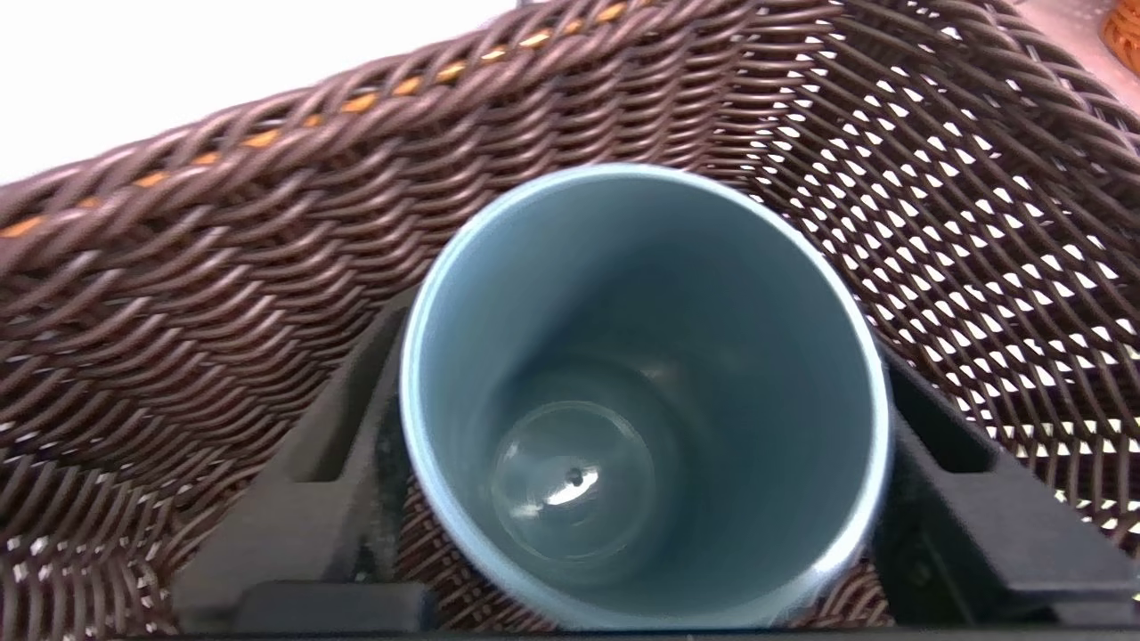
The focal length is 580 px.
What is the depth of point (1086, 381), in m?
0.161
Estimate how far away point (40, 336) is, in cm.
11.0
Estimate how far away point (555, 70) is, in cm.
12.6
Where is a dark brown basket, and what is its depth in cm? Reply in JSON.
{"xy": [211, 250], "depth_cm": 11.7}
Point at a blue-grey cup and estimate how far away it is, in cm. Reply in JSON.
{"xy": [643, 385], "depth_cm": 16.4}
